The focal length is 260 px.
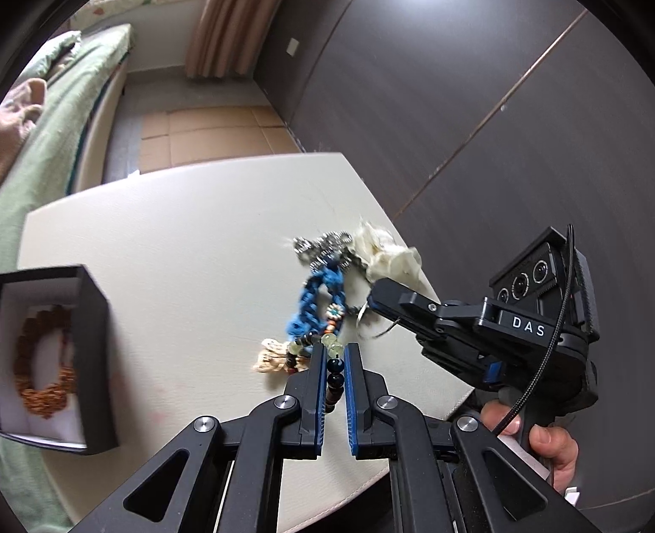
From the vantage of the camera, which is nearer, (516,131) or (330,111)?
(516,131)

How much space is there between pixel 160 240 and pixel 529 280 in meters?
0.318

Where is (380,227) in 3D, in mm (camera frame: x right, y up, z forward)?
(63, 48, 306)

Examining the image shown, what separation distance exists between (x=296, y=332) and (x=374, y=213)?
18.9 centimetres

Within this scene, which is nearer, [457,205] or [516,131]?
[516,131]

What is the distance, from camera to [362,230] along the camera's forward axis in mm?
271

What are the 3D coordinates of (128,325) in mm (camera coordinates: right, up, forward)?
(-154, -43, 155)

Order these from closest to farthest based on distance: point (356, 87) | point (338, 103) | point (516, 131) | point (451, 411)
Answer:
point (451, 411), point (516, 131), point (356, 87), point (338, 103)

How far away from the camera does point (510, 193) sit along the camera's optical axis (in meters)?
0.454

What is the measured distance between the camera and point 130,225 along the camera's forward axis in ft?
0.631

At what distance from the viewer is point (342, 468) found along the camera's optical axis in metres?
0.158

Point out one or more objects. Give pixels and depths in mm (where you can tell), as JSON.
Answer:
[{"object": "cream table", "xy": [170, 252], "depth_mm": 198}, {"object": "bed", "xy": [68, 99]}, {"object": "silver chain", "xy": [323, 247]}, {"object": "black box", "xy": [94, 328]}, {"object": "brown bead bracelet", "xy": [43, 366]}, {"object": "thin wire ring", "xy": [365, 324]}]

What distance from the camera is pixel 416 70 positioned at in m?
0.542

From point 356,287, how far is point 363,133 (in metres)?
0.691

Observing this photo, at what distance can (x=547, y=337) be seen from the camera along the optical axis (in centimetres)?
10.1

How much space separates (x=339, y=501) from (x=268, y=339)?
0.146 meters

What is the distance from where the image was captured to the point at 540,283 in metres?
0.152

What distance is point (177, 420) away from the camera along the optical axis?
13.7 centimetres
